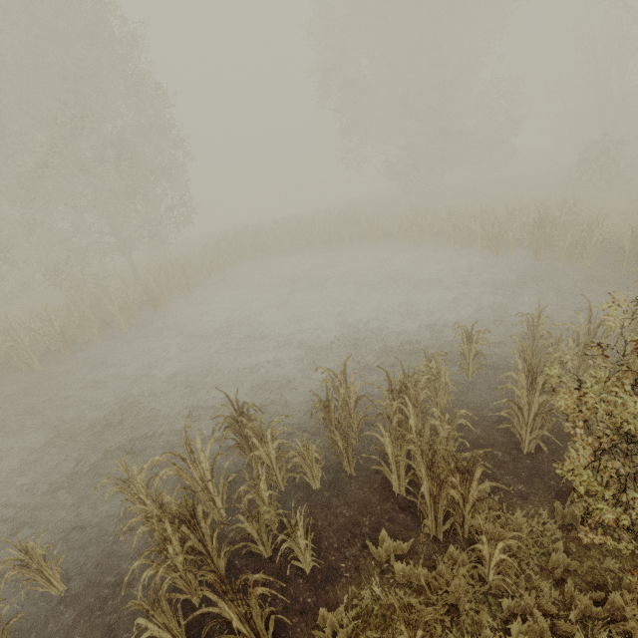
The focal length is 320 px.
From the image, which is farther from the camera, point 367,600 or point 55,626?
point 55,626

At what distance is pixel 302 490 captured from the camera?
563 centimetres

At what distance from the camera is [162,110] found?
53.8ft

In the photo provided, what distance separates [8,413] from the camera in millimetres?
9844

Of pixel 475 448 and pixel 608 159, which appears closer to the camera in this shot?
pixel 475 448

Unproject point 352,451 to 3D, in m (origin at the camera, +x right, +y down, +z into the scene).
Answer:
(0.57, 2.24, 5.40)

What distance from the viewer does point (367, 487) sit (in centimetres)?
544

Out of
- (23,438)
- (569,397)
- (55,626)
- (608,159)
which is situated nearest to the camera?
(569,397)

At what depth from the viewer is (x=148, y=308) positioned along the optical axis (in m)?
16.4

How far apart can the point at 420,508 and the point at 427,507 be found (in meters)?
0.97

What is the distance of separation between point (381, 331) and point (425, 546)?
656cm

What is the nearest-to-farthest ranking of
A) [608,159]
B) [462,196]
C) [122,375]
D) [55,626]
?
[55,626] → [122,375] → [608,159] → [462,196]

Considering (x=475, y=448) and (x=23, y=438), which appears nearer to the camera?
(x=475, y=448)

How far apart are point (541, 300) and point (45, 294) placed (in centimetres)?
2741

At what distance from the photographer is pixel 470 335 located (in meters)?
6.80

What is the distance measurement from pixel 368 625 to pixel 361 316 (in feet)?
27.7

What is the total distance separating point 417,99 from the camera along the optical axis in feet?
79.0

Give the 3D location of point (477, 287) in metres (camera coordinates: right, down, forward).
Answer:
(5.76, -1.14, 11.62)

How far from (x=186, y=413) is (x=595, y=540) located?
8.01 meters

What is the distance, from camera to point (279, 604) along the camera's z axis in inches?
165
